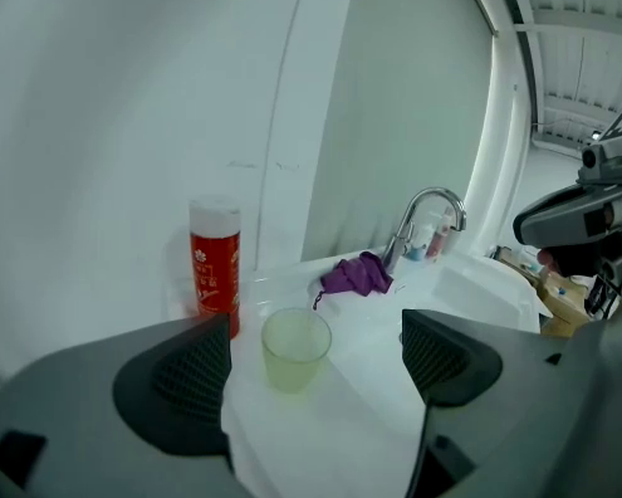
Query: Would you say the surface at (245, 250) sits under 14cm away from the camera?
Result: no
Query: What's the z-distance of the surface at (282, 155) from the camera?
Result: 28.1cm
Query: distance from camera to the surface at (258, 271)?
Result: 36.3cm
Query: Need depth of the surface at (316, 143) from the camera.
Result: 29.5cm
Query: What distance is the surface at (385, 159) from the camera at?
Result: 58.8cm
